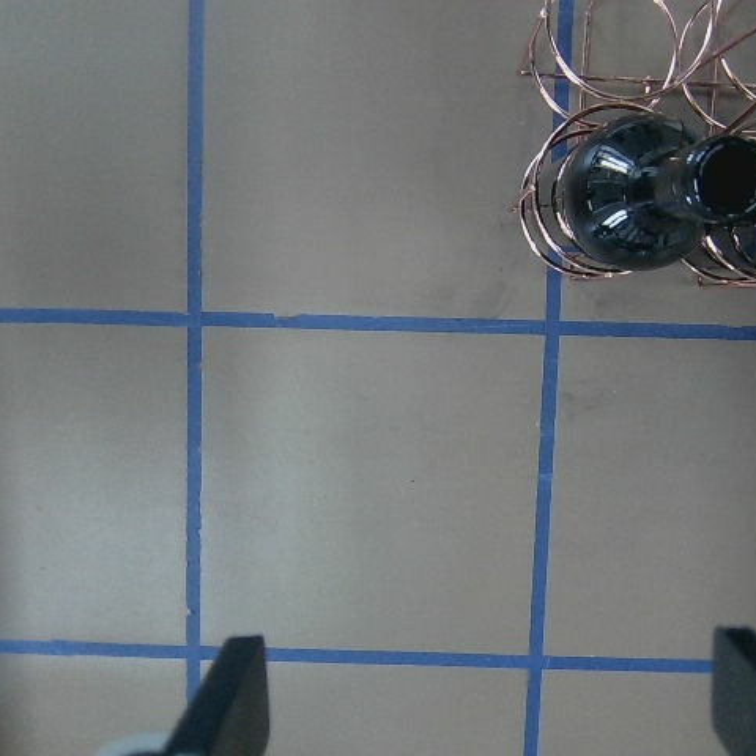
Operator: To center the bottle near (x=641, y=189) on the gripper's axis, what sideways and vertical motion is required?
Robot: Right by 0.075 metres, up by 0.123 metres.
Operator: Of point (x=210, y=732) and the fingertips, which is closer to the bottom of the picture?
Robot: Point (x=210, y=732).
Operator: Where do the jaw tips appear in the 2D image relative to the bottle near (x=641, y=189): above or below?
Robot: Below.
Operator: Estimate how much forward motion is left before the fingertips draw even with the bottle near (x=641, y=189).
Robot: About 0.153 metres.
